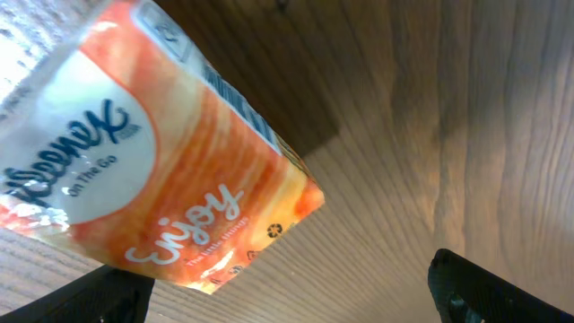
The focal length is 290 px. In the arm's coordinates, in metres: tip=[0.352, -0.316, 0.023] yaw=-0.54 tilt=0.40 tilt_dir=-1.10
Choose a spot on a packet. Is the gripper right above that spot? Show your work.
Packet: at (156, 182)
Going straight down, the gripper lands at: (261, 201)
Offset right in the image: about -0.029 m
Offset up in the image: about 0.044 m
Image right, in the arm's axes = (cos(yaw), sin(yaw)) = (cos(-0.54), sin(-0.54)) = (0.858, -0.514)
Image up, in the arm's axes = (-sin(yaw), cos(yaw)) = (0.514, 0.858)
Move = offset right * image right + offset up * image up = -0.029 * (0.858, -0.514) + 0.044 * (0.514, 0.858) = (-0.002, 0.053) m
New position = tip + move = (0.352, -0.316) + (-0.002, 0.053) = (0.350, -0.263) m
Length of the move = sqrt((-0.002)^2 + 0.053^2) = 0.053 m
Lined up (within 0.02 m)? 0.053 >= 0.02, so no
